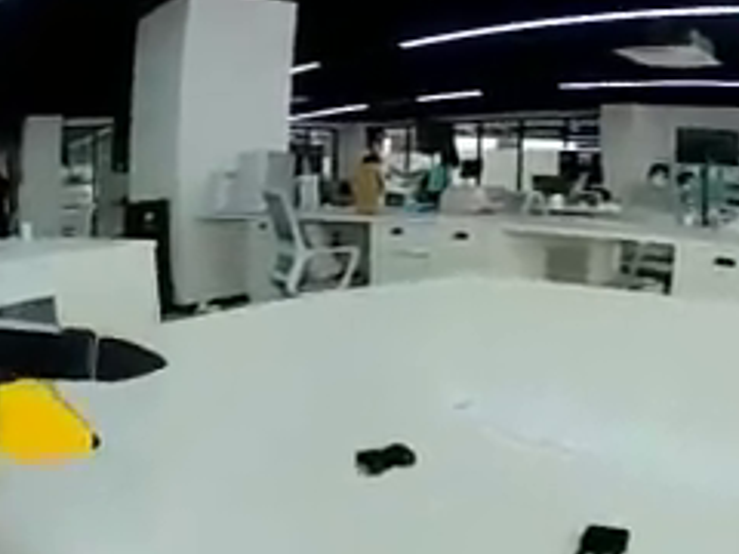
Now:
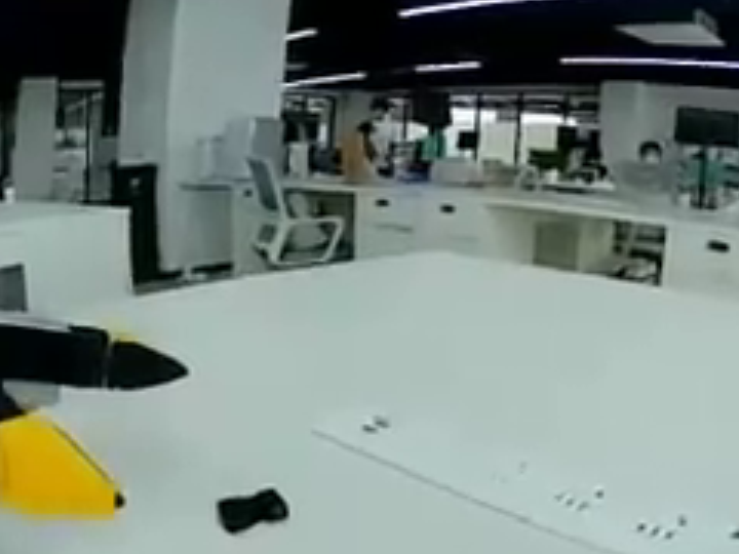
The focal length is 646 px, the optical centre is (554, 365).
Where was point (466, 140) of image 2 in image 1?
[469, 167]
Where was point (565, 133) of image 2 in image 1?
[566, 158]
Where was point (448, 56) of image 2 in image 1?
[449, 86]
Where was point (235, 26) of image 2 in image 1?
[240, 61]
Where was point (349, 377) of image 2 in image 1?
[426, 371]
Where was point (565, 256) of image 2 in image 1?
[575, 275]
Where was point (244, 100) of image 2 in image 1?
[252, 133]
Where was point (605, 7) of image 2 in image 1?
[601, 32]
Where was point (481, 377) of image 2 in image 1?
[538, 368]
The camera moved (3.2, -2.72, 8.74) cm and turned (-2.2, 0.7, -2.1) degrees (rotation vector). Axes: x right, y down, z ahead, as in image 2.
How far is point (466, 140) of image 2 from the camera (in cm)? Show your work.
In image 1: (469, 167)
Lens distortion: too large to triangulate
Depth by eye ≈ 471.5 cm
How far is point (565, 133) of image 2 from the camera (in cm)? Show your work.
In image 1: (566, 158)
Lens distortion: too large to triangulate
Depth by eye ≈ 468.3 cm
